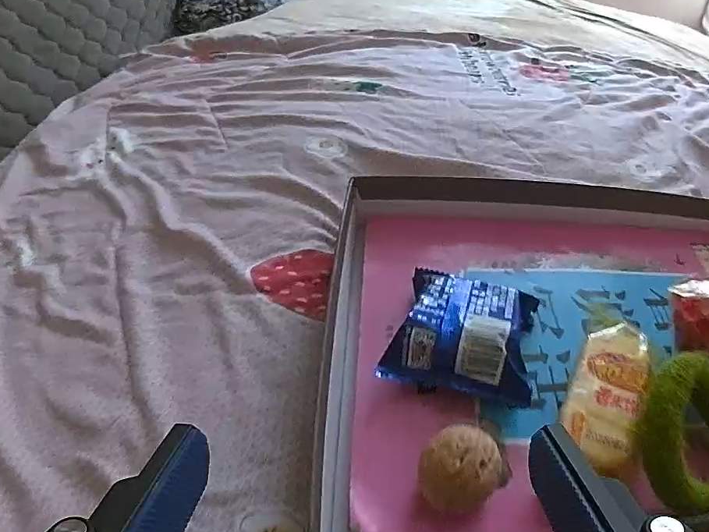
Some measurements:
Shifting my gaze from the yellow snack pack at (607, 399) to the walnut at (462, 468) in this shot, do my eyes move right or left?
left
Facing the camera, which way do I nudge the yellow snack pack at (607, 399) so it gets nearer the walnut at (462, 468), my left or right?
right
